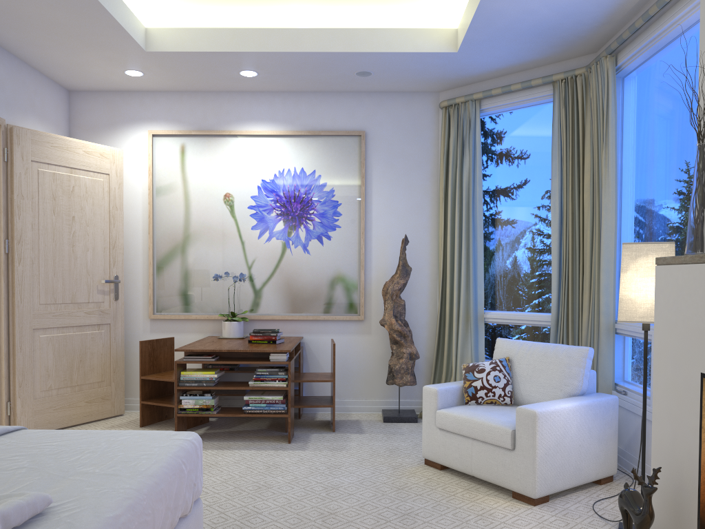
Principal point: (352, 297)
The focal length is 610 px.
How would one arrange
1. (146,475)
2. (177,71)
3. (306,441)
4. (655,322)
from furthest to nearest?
(177,71), (306,441), (655,322), (146,475)

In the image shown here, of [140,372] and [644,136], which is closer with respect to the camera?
[644,136]

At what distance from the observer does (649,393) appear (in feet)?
10.5

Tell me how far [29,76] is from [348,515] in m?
3.61

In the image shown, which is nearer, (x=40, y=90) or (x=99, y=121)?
(x=40, y=90)

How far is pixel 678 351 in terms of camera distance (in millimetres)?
1946

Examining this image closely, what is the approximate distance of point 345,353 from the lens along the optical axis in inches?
188

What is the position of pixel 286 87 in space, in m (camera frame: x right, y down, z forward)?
(-0.50, -1.59, 4.63)

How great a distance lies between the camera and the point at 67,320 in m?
4.23

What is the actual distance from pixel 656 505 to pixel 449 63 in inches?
120

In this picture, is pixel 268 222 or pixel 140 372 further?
pixel 268 222

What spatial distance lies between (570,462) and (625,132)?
1.99 metres

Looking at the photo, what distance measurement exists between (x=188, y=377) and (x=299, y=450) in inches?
33.6

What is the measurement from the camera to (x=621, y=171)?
3.68m

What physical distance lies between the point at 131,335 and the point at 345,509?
2.72 m

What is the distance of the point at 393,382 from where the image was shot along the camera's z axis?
4520mm

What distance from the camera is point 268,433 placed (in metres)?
4.14

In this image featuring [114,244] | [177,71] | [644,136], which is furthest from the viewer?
[114,244]

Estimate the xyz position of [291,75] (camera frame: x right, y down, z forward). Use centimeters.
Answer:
(-43, -158, 435)

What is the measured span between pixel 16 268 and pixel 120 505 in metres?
2.99

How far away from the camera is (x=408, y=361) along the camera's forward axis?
447 cm

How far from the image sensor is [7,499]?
134 cm

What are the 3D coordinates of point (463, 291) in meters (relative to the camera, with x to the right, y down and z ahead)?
(0.82, -0.04, 4.50)
